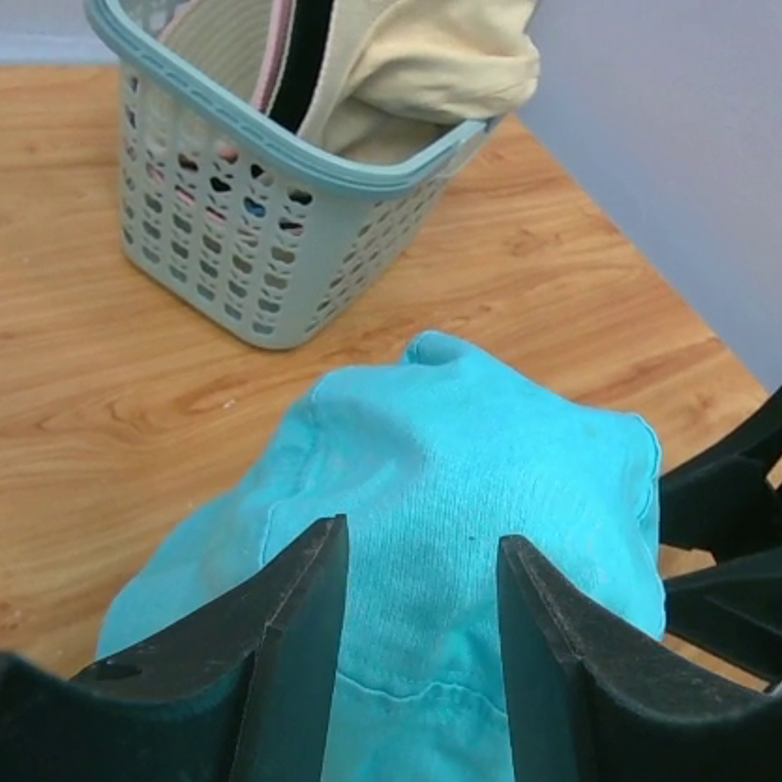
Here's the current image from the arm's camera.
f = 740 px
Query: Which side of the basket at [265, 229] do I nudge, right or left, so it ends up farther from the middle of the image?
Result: right
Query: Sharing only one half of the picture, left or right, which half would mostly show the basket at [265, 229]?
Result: left
